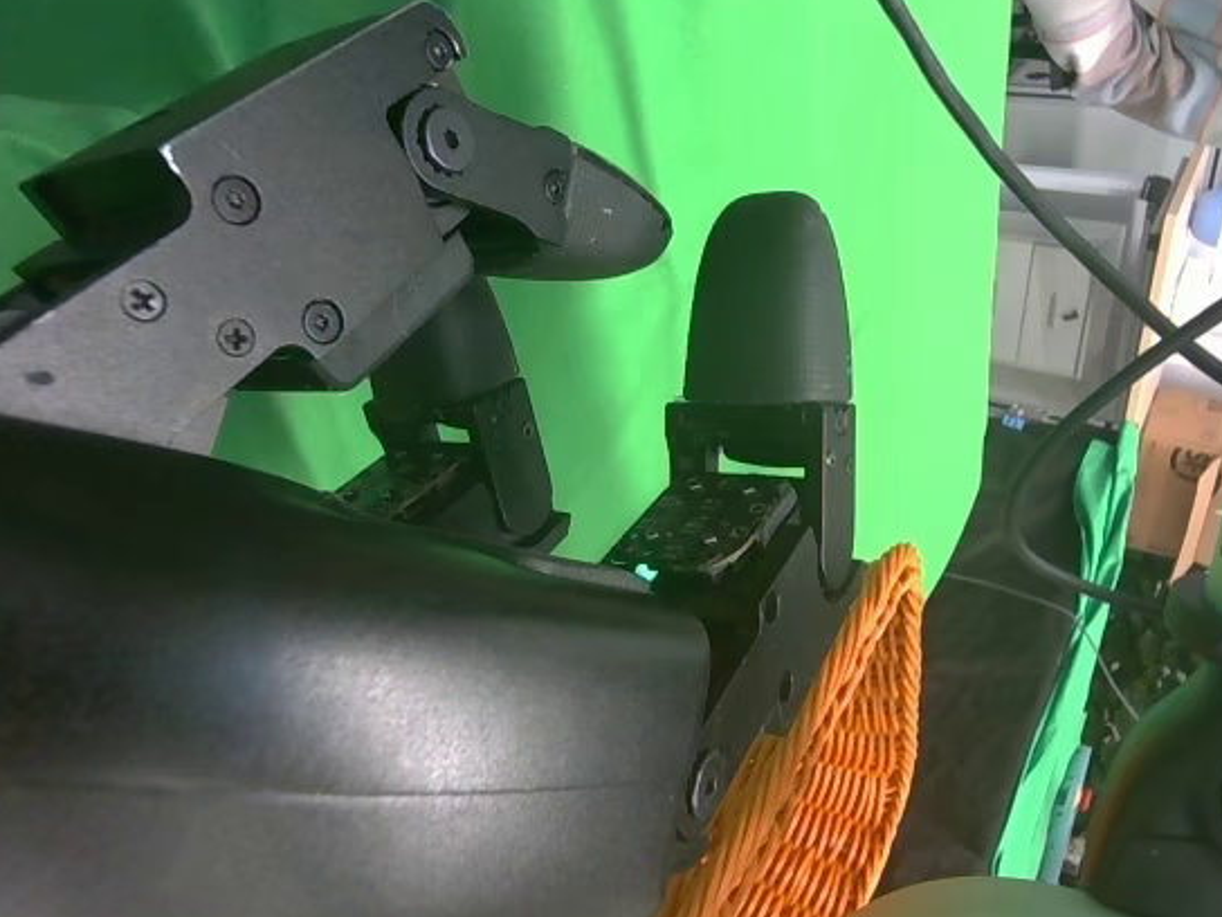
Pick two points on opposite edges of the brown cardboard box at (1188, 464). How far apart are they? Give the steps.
Real span ~ 41.8 cm
Endpoints: (1146, 551), (1219, 401)
Apparent span = sqrt((1219 - 1146)**2 + (551 - 401)**2) = 167 px
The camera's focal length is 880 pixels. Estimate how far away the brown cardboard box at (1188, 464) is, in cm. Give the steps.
Distance = focal length * real span / apparent span = 880 * 41.8 / 167 = 220.3 cm
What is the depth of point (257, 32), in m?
0.160
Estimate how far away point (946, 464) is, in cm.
68.5
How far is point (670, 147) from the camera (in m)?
0.286
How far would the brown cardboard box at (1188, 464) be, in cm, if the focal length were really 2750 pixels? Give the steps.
Distance = focal length * real span / apparent span = 2750 * 41.8 / 167 = 688.3 cm
